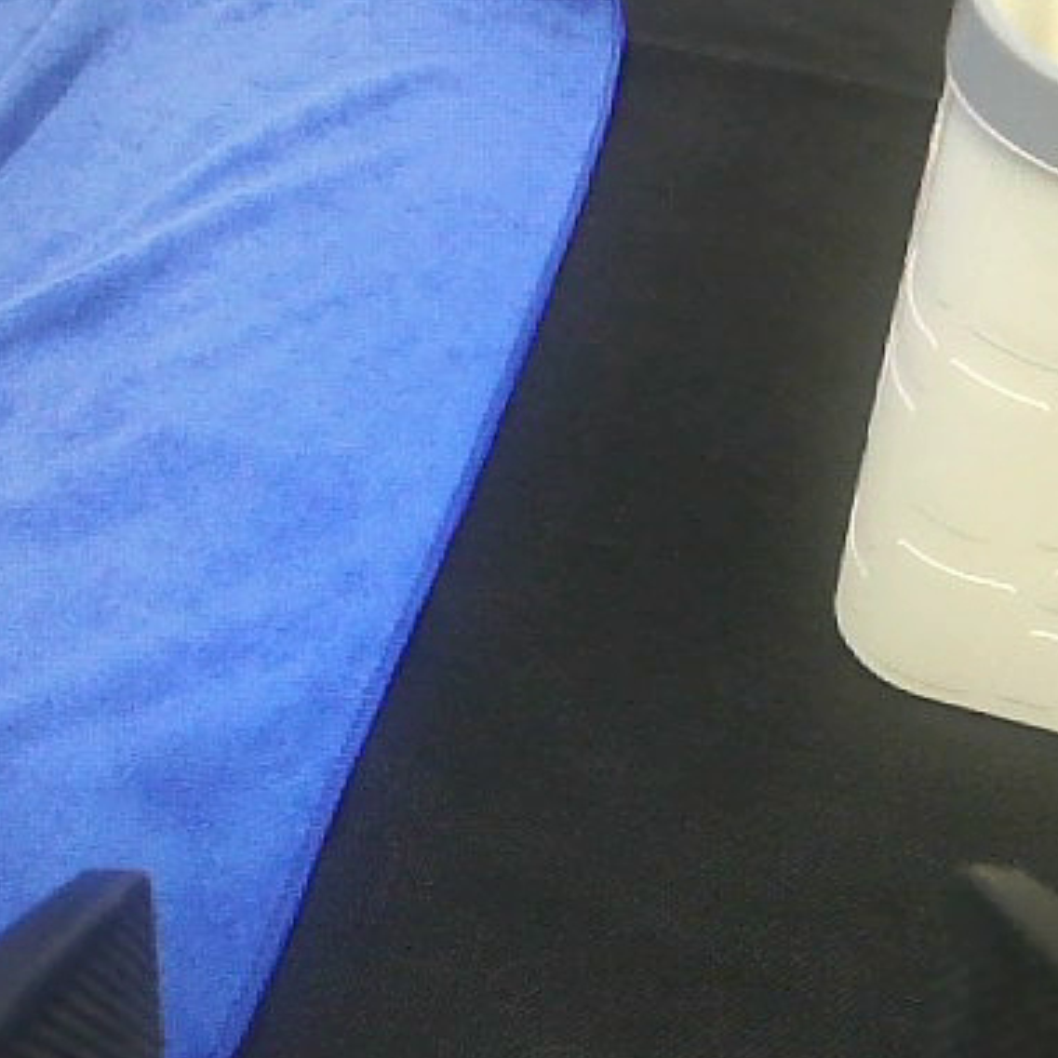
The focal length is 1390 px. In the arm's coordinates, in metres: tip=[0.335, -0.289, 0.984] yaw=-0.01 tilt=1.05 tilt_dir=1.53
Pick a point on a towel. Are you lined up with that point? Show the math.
Towel: pixel (62, 467)
Spot straight below the gripper: below the image
Offset right in the image ≈ -0.141 m
Offset up in the image ≈ 0.285 m
Image right, in the arm's axes = (cos(yaw), sin(yaw)) = (cos(-0.01), sin(-0.01)) = (1.000, -0.010)
Image up, in the arm's axes = (-sin(yaw), cos(yaw)) = (0.010, 1.000)
Move = offset right · image right + offset up · image up = -0.141 · (1.000, -0.010) + 0.285 · (0.010, 1.000) = (-0.138, 0.286) m
Target = tip + move = (0.335, -0.289) + (-0.138, 0.286) = (0.197, -0.003) m
Distance to move = √((-0.138)² + 0.286²) = 0.318 m
Lined up (within 0.02 m)? 0.318 ≥ 0.02, so no
